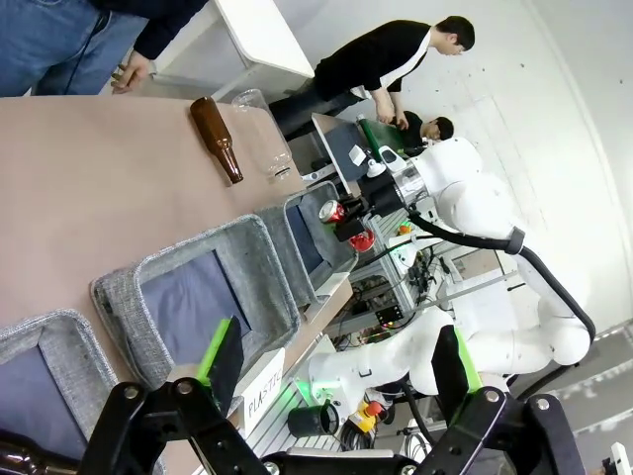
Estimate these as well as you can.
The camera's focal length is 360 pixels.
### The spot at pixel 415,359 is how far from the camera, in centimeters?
81.2

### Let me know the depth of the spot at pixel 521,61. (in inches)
114.1

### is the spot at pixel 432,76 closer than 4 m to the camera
Yes

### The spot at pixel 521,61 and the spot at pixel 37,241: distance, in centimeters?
402.0

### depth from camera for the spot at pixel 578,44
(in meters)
2.426

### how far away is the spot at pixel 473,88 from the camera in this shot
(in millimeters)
3184

